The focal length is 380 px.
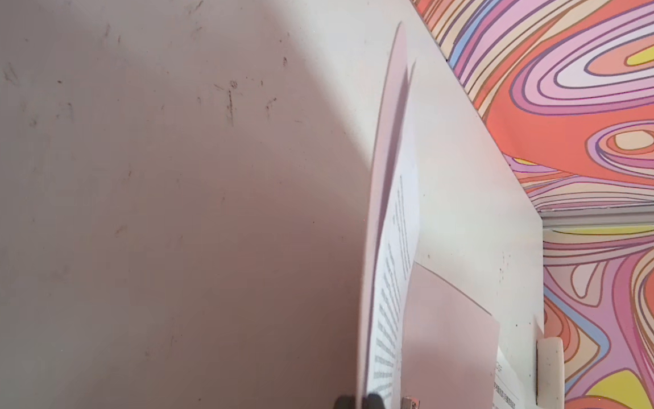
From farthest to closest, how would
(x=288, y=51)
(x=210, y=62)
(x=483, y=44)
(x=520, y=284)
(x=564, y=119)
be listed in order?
(x=520, y=284), (x=564, y=119), (x=483, y=44), (x=288, y=51), (x=210, y=62)

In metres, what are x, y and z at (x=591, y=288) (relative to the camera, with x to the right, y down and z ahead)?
(0.563, 0.165, 0.774)

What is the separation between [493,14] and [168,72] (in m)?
0.386

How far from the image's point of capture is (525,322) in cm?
63.9

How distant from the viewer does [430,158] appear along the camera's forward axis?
387 millimetres

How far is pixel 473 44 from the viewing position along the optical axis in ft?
1.517

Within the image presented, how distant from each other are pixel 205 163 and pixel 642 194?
0.865m

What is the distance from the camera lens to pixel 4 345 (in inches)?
5.04

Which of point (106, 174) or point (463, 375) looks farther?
point (463, 375)

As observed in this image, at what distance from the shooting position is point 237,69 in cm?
20.6

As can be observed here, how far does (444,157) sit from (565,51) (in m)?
0.209

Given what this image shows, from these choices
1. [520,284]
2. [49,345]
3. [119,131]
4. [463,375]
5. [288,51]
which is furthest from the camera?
[520,284]

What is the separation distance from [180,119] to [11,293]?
0.088 metres

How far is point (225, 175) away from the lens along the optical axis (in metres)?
0.195

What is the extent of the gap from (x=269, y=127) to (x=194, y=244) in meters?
0.077

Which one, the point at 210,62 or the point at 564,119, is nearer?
the point at 210,62

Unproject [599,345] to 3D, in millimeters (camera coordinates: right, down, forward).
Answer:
(552, 265, 736)

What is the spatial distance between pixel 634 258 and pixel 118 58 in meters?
0.938

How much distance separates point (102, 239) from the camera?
5.96 inches

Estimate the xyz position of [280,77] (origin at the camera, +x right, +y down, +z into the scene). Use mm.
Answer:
(-26, -71, 229)

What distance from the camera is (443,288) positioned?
1.261ft

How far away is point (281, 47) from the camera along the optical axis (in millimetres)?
232
